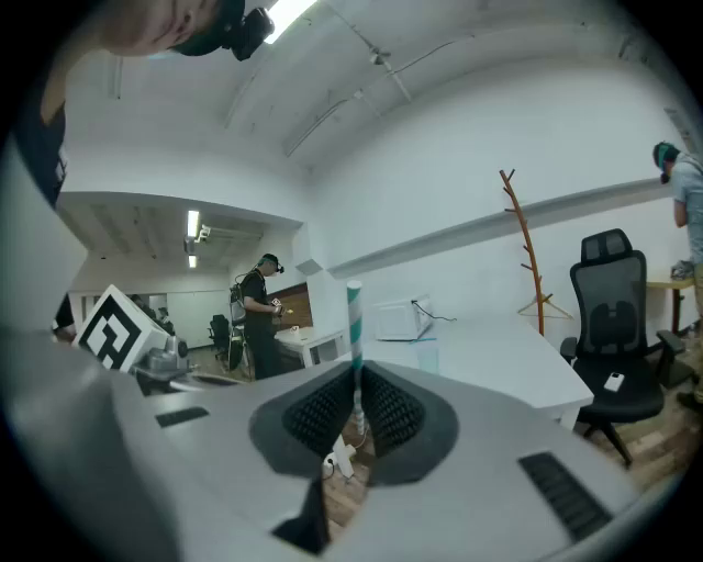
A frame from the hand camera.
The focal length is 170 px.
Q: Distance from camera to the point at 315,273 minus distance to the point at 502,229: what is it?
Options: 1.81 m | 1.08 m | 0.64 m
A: 1.08 m
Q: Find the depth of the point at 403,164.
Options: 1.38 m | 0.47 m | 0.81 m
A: 1.38 m
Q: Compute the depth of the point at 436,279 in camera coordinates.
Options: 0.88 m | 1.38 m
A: 1.38 m
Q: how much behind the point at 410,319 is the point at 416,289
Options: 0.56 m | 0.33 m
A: 0.56 m
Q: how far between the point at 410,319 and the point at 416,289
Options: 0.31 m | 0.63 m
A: 0.63 m
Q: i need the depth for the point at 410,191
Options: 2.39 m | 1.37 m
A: 1.37 m
